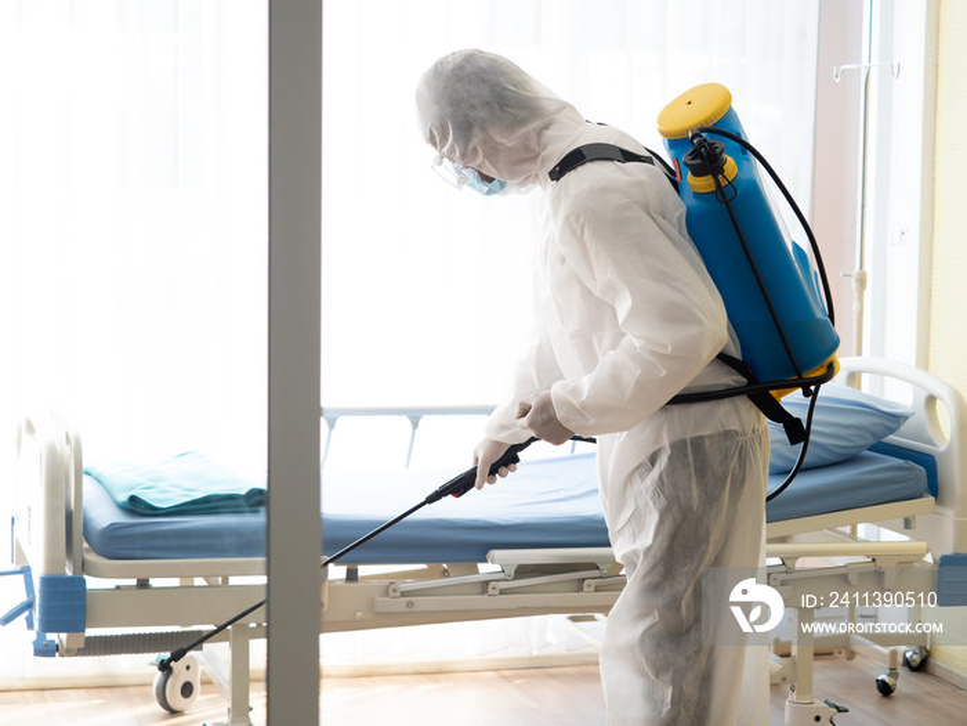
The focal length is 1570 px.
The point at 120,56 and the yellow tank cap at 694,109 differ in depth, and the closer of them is the point at 120,56.
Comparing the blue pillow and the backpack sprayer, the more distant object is the blue pillow.
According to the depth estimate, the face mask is 8.5 ft from the camera.
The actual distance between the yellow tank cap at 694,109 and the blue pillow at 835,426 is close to 3.4 ft.
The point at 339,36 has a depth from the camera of 11.9 ft.
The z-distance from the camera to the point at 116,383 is 5.8 ft.
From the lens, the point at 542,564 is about 9.7 ft away.
